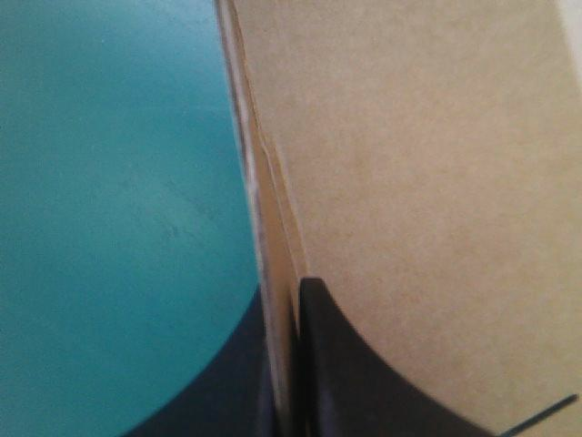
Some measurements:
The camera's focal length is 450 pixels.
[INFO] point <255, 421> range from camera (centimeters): 6
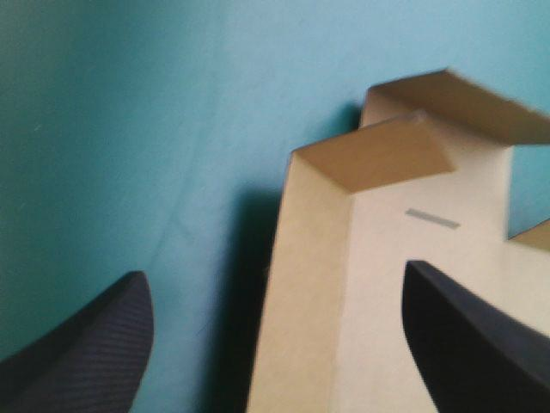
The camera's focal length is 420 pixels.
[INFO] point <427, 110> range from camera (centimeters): 42
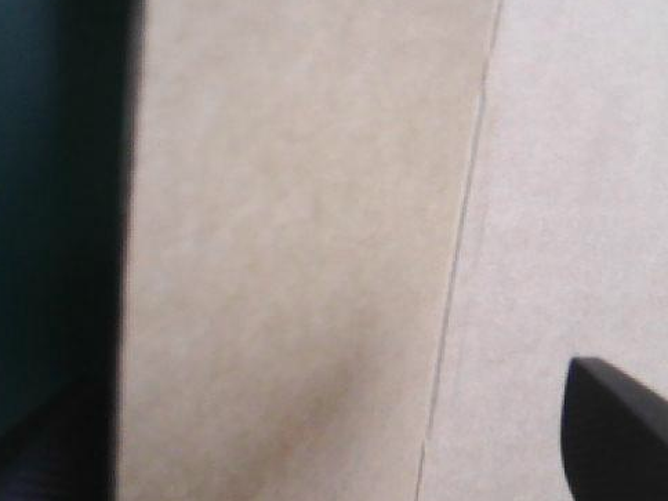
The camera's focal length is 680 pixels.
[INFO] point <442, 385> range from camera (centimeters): 19
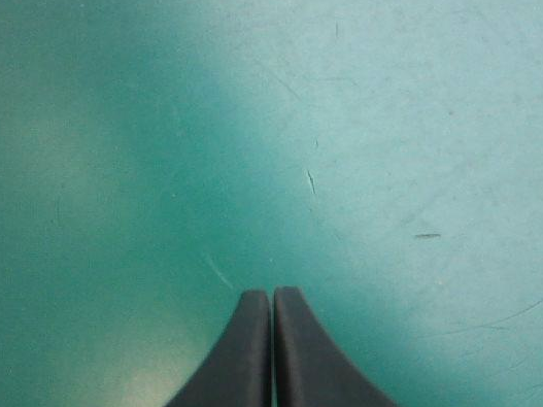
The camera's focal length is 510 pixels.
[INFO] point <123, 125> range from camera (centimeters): 24
